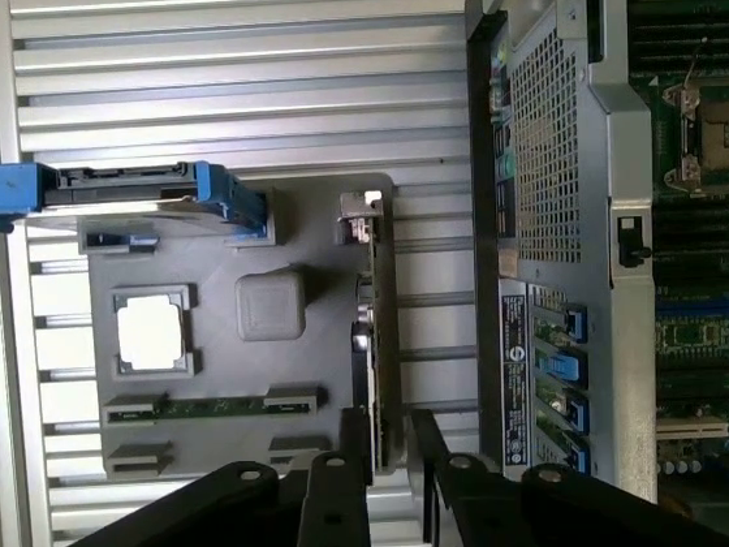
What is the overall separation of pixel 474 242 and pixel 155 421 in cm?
24.5

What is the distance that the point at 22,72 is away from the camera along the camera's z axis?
35.6 cm

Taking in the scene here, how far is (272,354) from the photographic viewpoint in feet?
1.187

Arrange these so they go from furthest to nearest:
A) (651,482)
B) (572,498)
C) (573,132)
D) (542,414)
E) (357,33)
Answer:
(357,33)
(542,414)
(573,132)
(651,482)
(572,498)

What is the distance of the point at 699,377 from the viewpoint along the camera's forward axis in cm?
35.6

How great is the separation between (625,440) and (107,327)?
323 millimetres

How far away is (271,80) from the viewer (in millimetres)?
361

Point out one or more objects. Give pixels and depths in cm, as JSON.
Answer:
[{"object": "gpu", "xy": [375, 328], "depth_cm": 28.9}, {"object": "memory stick", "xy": [212, 406], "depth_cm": 34.8}]

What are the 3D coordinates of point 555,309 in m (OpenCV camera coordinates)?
(0.096, 0.018, 0.262)

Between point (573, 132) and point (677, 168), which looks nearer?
point (573, 132)

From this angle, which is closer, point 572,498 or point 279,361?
point 572,498

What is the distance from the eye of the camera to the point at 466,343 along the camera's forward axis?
14.70 inches

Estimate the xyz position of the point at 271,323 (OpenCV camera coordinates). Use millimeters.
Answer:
(-41, 22, 222)

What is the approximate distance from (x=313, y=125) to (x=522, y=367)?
22.4cm

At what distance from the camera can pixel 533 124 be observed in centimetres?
27.7

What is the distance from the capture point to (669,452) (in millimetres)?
357

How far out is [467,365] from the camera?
374 millimetres

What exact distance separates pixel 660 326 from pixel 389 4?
0.293 meters
